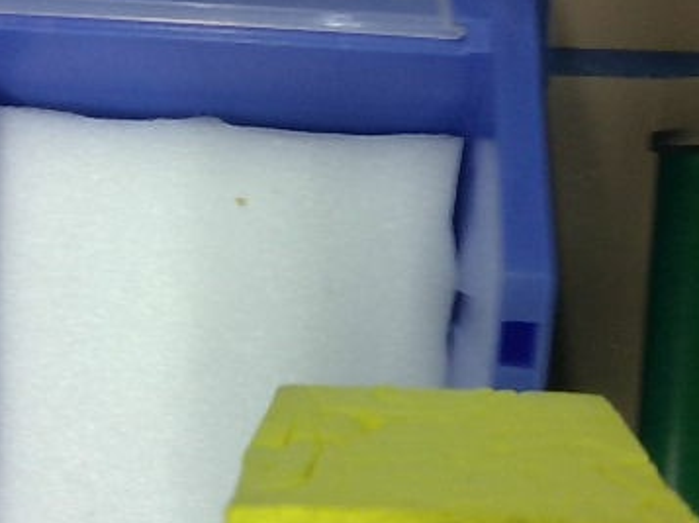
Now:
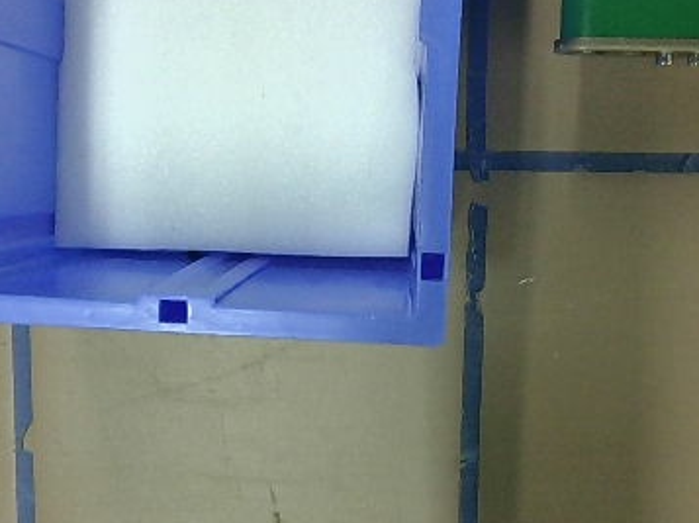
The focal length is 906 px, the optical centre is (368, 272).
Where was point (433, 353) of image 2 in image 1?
out of view
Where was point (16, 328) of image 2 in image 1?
out of view
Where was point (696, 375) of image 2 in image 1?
out of view
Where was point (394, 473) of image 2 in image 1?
out of view
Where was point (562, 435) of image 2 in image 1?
out of view
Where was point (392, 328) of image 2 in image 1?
out of view
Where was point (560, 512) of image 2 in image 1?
out of view
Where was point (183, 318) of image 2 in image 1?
out of view
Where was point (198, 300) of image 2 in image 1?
out of view
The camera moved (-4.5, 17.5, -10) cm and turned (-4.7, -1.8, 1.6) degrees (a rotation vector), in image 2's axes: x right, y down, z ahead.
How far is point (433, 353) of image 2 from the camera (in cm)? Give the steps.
Same point in image 1: out of view, so can't triangulate
Estimated depth ≈ 46.6 cm
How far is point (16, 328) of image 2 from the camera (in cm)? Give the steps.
Same point in image 1: out of view, so can't triangulate
Estimated depth ≈ 47.9 cm
